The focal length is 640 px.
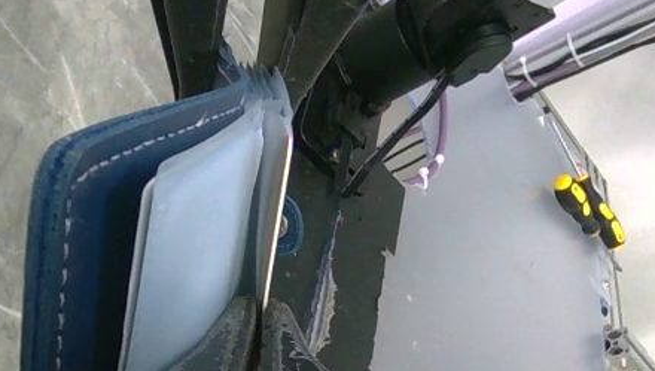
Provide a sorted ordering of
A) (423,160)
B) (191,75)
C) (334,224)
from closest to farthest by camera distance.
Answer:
(191,75), (334,224), (423,160)

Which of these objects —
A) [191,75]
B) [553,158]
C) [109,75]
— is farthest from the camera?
[553,158]

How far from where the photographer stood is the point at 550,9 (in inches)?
15.50

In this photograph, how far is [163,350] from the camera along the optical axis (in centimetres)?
11.0

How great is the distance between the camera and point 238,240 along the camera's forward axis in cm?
12.5

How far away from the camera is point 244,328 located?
11.8 cm

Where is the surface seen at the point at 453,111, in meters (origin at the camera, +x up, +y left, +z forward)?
(0.069, -0.118, 0.626)

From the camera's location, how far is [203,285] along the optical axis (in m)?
0.12

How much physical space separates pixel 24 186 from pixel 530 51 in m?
0.64

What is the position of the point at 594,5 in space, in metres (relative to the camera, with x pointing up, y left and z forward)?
(0.193, -0.287, 0.728)

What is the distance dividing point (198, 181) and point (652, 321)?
1.62 m

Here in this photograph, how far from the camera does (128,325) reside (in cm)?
10.2

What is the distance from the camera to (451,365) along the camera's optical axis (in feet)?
1.51

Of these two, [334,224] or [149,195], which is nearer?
[149,195]

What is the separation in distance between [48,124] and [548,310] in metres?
0.52

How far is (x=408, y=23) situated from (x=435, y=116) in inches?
6.50

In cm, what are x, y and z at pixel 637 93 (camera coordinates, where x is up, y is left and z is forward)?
(13.4, -45.5, 98.5)

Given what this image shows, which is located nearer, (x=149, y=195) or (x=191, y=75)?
(x=149, y=195)

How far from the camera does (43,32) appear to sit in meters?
0.30

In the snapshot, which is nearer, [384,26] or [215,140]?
[215,140]

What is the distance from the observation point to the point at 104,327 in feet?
0.33

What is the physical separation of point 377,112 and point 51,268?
0.41 m

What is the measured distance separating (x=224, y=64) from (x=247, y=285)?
0.07m
